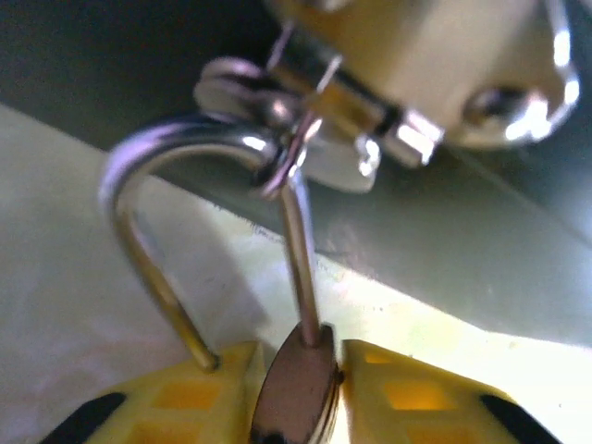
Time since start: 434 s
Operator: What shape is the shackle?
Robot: The shackle is a curved U or hook shape.
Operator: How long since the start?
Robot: It has been 434 s since the start.
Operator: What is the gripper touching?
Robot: The yellow gripper fingers are at the body of an open padlock.
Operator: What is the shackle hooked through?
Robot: The shackle goes through the metal loop of a shiny latch.
Operator: Tell me the gap between the fingertips and the spot at (298, 388). [cm] Answer in a sentence.
Robot: The spot at (298, 388) is located 2cm from the end effector's fingertips.
